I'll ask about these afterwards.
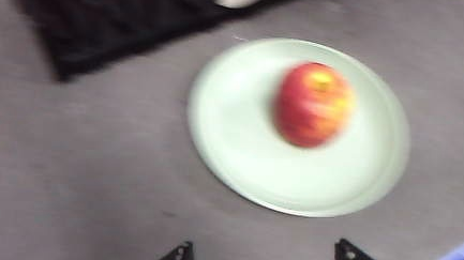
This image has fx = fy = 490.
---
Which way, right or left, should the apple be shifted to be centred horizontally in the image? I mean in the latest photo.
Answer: left
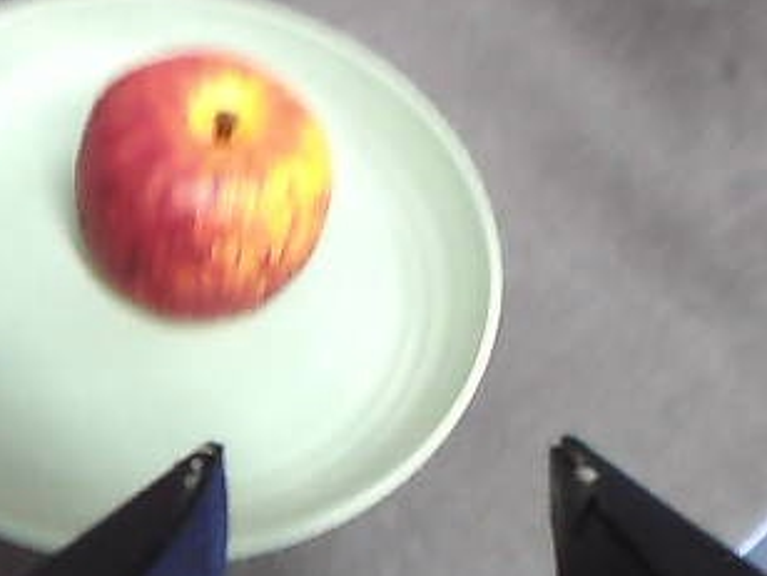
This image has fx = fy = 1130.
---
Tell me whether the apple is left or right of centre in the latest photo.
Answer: left
